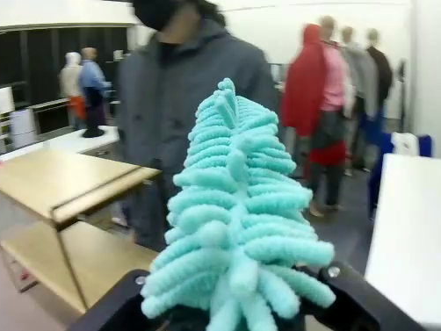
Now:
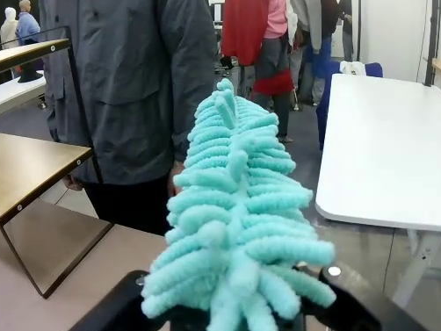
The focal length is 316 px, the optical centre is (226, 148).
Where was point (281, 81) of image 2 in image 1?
[335, 150]
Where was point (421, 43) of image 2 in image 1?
out of view
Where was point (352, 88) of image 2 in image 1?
[404, 172]
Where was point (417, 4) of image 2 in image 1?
out of view
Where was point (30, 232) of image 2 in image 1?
hidden
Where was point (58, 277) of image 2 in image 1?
out of view
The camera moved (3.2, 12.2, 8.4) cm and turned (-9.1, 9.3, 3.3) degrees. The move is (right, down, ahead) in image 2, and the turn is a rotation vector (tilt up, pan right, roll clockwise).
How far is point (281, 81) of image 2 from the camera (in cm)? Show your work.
In image 1: (335, 150)
Lens distortion: too large to triangulate
Depth by eye ~ 225.8 cm
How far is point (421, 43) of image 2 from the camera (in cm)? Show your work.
In image 1: out of view, so can't triangulate
Depth by eye ~ 278.7 cm
